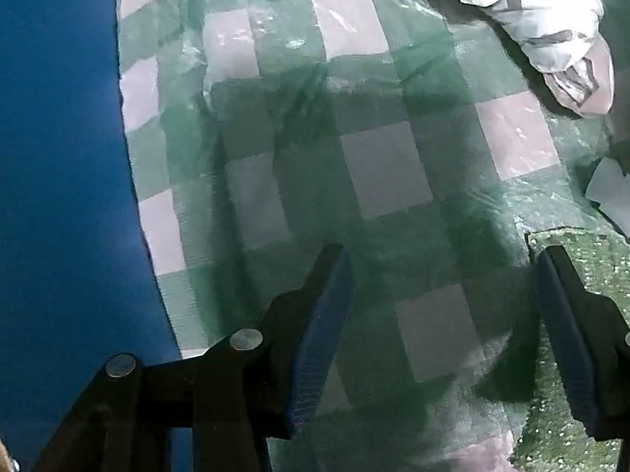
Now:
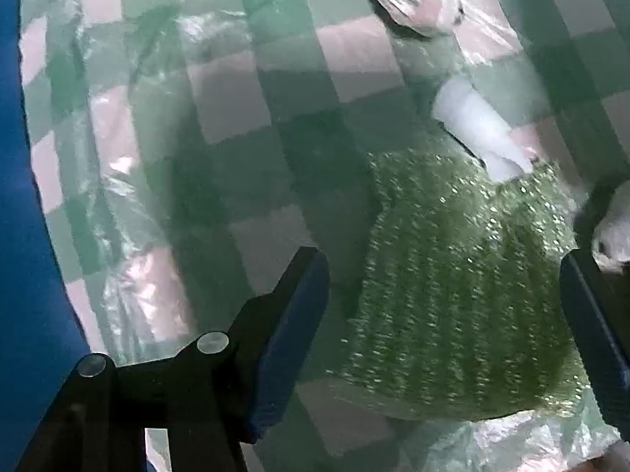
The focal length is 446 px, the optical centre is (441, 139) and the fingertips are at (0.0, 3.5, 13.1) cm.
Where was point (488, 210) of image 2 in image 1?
out of view
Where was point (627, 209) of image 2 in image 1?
out of view
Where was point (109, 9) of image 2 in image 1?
[244, 63]
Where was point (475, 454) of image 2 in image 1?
out of view
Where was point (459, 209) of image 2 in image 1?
[622, 289]
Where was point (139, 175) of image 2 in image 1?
[289, 250]
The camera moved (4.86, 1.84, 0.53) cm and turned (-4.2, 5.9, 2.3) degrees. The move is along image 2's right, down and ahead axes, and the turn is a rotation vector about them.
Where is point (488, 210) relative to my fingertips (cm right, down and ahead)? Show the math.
Match in image 1: out of view, so can't triangulate
Depth ≈ 16.3 cm
Right of the camera = (x - centre x) · depth / focal length = (488 - 441) · 16.3 / 446 = 1.7 cm
Down from the camera = (y - centre y) · depth / focal length = (210 - 139) · 16.3 / 446 = 2.6 cm
Offset = (right, down, depth) - fingertips = (1.7, 2.6, 16.3) - (0.0, 3.5, 13.1) = (1.7, -0.9, 3.2) cm
Between the fingers? no
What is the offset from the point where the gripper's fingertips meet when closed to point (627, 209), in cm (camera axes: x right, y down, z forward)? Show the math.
Match in image 1: out of view, so can't triangulate
Depth ≈ 16.7 cm
Right of the camera ≈ 7.5 cm
Down from the camera ≈ 2.9 cm
Offset = (right, down, depth) - fingertips = (7.5, 2.9, 16.7) - (0.0, 3.5, 13.1) = (7.5, -0.6, 3.6) cm
Between the fingers? no
